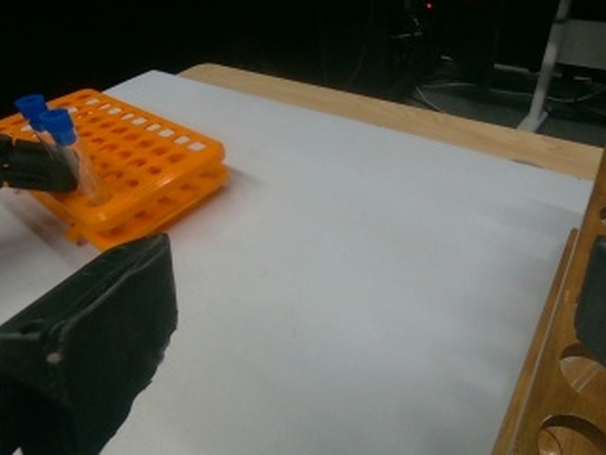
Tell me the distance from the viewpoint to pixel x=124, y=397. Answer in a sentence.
From the viewpoint of this photo, pixel x=124, y=397 is 7.1 centimeters away.
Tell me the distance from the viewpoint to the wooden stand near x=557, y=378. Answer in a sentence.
From the viewpoint of this photo, the wooden stand near x=557, y=378 is 13.1 centimeters away.
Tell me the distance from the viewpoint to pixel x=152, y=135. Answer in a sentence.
From the viewpoint of this photo, pixel x=152, y=135 is 38.0 centimeters away.
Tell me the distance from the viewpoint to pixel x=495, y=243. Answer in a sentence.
From the viewpoint of this photo, pixel x=495, y=243 is 29.5 centimeters away.
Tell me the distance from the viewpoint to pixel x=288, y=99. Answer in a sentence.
From the viewpoint of this photo, pixel x=288, y=99 is 56.6 centimeters away.
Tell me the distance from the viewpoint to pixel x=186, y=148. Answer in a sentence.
From the viewpoint of this photo, pixel x=186, y=148 is 35.6 centimeters away.
